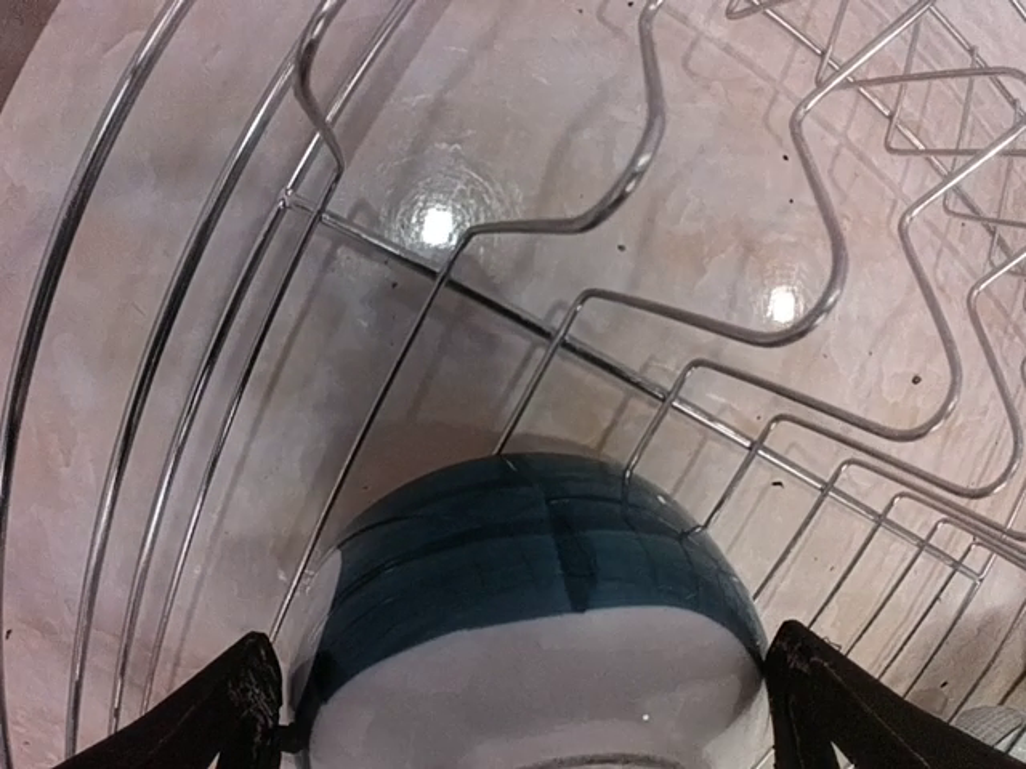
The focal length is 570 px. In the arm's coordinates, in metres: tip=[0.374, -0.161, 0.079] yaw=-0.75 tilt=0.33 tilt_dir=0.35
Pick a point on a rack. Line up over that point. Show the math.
Rack: pixel (932, 548)
Spot straight below the gripper: (521, 665)
Gap right in the image: about 0.192 m
Gap up in the image: about -0.040 m, after correcting for the viewing angle (in raw pixels, the point is above the landing spot)
Image right, in the arm's axes = (cos(yaw), sin(yaw)) = (cos(-0.75), sin(-0.75)) = (0.732, -0.682)
Image up, in the arm's axes = (-sin(yaw), cos(yaw)) = (0.682, 0.732)
Move = gap right * image right + gap up * image up = 0.192 * (0.732, -0.682) + (-0.040) * (0.682, 0.732) = (0.113, -0.160) m
Goal = tip + move = (0.374, -0.161) + (0.113, -0.160) = (0.487, -0.321) m
Distance to move = sqrt(0.113^2 + (-0.160)^2) = 0.196 m
Lined up to begin with (within 0.02 m)? 0.196 >= 0.02, so no
